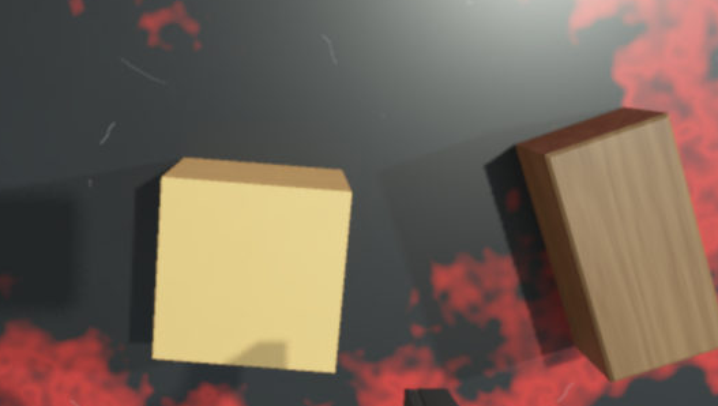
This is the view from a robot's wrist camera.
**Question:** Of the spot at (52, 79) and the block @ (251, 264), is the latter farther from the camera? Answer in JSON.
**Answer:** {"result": false}

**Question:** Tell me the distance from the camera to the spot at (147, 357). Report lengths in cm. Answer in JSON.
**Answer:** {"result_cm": 25.8}

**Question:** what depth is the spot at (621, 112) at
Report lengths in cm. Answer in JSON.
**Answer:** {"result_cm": 24.8}

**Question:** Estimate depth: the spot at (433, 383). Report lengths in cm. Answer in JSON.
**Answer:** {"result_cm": 26.5}

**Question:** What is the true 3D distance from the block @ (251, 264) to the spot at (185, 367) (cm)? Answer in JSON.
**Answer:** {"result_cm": 6.3}

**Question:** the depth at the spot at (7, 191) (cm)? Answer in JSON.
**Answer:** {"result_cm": 24.8}

